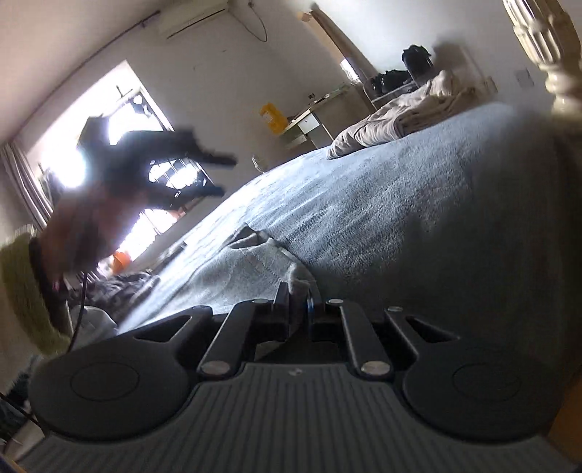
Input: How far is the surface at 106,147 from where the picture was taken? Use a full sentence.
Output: The surface at 106,147 appears at a camera distance of 21.9 centimetres.
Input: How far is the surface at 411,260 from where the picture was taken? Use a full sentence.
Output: The surface at 411,260 appears at a camera distance of 12.9 centimetres.
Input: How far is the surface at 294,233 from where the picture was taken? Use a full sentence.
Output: The surface at 294,233 appears at a camera distance of 24.9 centimetres.
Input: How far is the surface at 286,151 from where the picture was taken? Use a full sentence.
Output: The surface at 286,151 appears at a camera distance of 246.5 centimetres.
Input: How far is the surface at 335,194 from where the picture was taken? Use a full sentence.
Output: The surface at 335,194 appears at a camera distance of 26.7 centimetres.
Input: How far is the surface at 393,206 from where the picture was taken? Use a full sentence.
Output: The surface at 393,206 appears at a camera distance of 17.5 centimetres.
